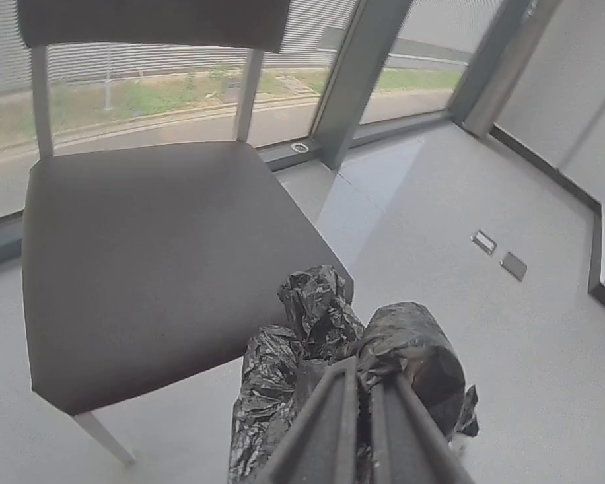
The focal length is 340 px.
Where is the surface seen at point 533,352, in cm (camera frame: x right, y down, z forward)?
(78.3, 41.4, 101.2)

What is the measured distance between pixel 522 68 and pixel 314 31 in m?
1.78

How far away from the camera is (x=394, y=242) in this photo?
3.974 feet

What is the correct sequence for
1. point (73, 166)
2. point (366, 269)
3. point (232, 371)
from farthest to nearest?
point (366, 269), point (232, 371), point (73, 166)

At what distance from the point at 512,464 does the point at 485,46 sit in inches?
94.95

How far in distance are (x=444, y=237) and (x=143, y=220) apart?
3.904 ft

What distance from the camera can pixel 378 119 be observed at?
68.01 inches

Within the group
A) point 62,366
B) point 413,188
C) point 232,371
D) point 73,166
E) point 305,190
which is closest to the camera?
point 62,366

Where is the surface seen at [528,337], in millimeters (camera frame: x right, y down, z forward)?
(789, 369, 1054)

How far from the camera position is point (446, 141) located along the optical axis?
6.649 feet

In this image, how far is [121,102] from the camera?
0.77 meters

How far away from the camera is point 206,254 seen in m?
0.41

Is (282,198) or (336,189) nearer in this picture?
(282,198)

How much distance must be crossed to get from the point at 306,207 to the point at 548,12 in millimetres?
2118

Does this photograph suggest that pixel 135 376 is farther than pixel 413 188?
No

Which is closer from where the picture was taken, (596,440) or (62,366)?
(62,366)

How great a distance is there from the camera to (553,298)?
123.2 cm

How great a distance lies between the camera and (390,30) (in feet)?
3.20

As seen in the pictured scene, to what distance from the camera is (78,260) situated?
0.35 metres

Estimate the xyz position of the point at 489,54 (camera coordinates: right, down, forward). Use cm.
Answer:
(129.1, -129.4, 192.5)

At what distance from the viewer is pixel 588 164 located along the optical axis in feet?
6.54

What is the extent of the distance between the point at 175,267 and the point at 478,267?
1.20m

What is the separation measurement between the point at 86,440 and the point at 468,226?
150.7 centimetres
